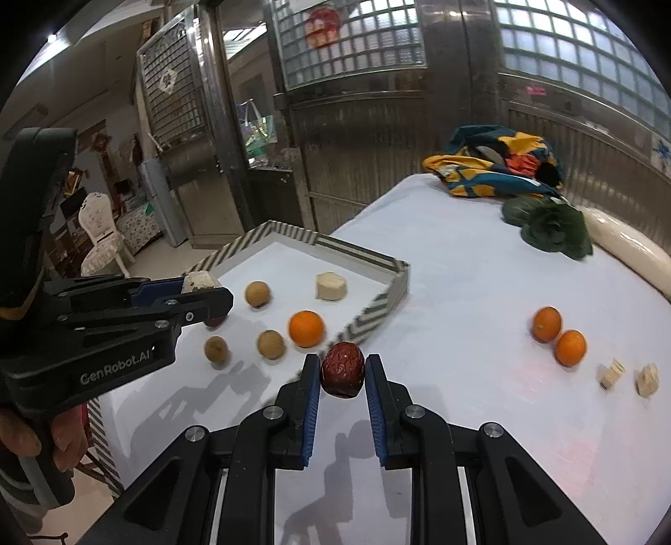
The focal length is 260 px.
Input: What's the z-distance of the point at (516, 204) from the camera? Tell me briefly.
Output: 33.3 centimetres or so.
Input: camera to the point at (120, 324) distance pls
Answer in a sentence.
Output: It's roughly 8.2 centimetres from the lens.
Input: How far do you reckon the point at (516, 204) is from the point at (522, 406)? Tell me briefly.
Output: Estimated: 33.7 centimetres.
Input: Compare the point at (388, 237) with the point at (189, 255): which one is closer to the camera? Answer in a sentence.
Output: That's the point at (388, 237).
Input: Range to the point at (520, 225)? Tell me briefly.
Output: 33.3 centimetres, roughly.
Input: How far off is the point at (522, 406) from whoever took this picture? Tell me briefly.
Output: Depth: 15.1 centimetres.
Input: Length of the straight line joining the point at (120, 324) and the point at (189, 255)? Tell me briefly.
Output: About 249.9 centimetres.
